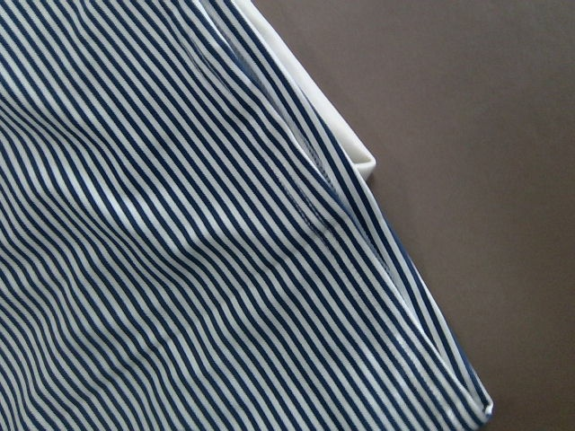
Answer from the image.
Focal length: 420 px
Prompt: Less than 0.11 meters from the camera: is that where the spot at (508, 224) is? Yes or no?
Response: No.

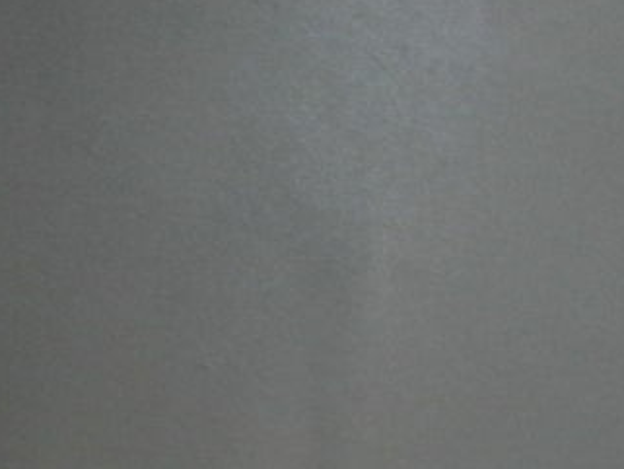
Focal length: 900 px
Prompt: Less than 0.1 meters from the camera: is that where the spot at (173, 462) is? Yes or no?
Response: No.

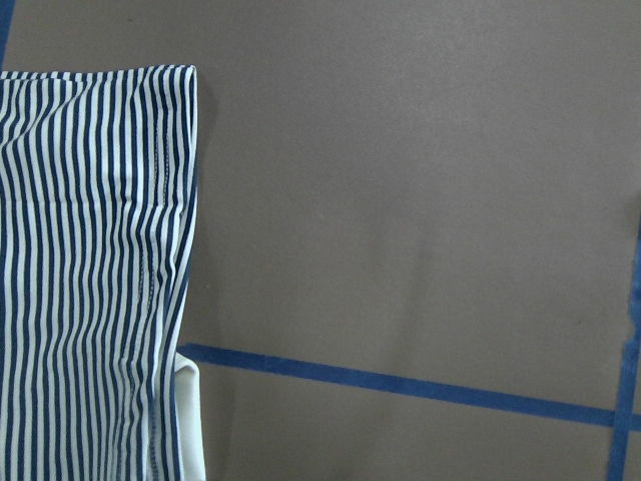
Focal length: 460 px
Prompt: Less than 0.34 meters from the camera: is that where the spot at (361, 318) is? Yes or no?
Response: Yes.

